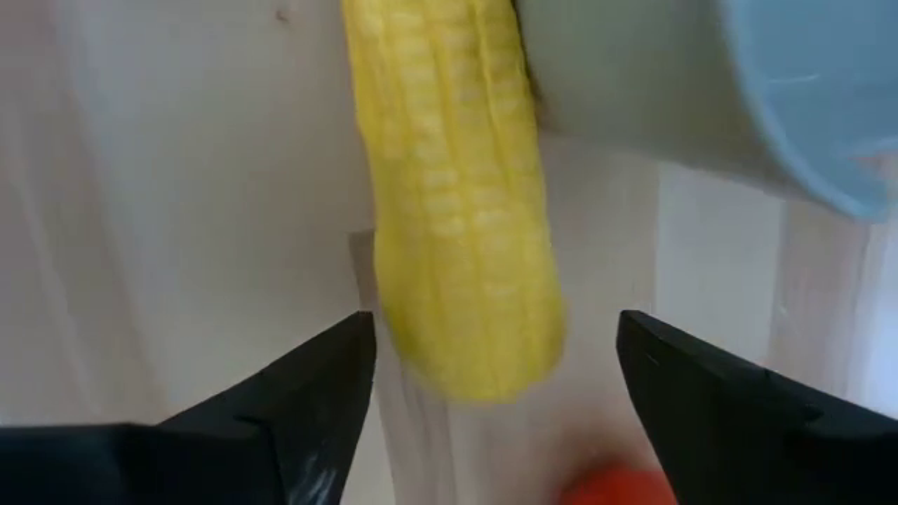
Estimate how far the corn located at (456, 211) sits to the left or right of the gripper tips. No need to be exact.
Left by 1 cm.
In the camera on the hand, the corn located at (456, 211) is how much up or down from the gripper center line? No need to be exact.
Up by 3 cm.
